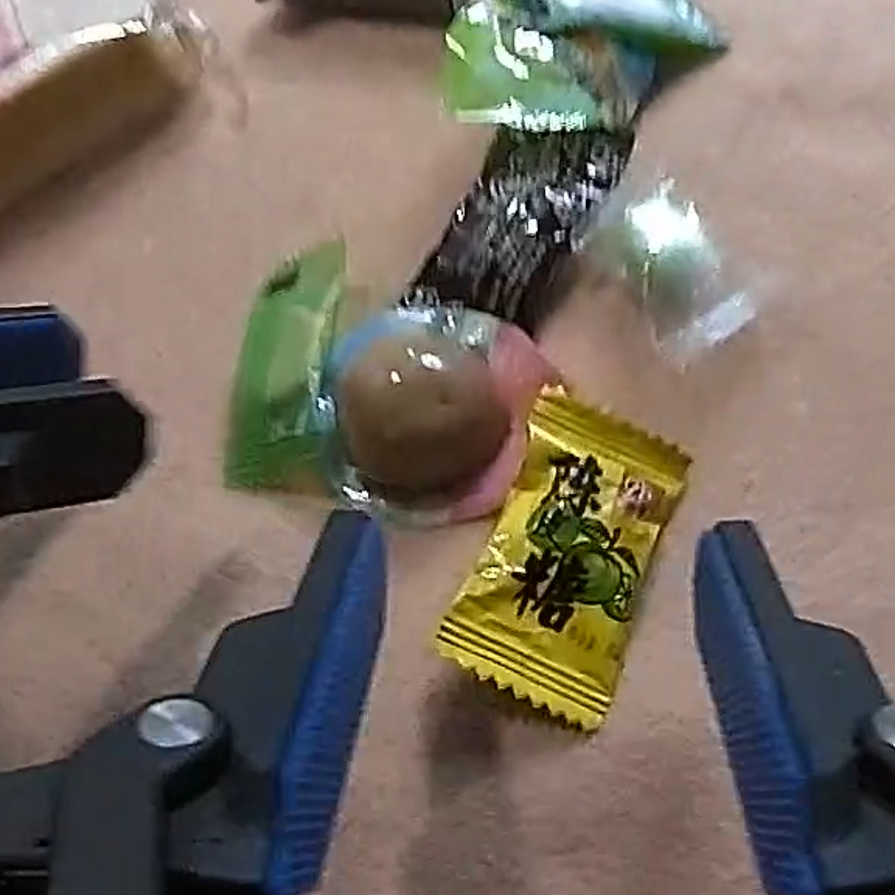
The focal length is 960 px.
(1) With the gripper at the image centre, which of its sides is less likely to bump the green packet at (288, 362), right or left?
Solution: right
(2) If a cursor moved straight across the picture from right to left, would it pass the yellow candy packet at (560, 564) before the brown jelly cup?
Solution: yes
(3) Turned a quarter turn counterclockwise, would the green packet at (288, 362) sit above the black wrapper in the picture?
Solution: no
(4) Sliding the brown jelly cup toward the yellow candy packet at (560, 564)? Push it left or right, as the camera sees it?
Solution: right
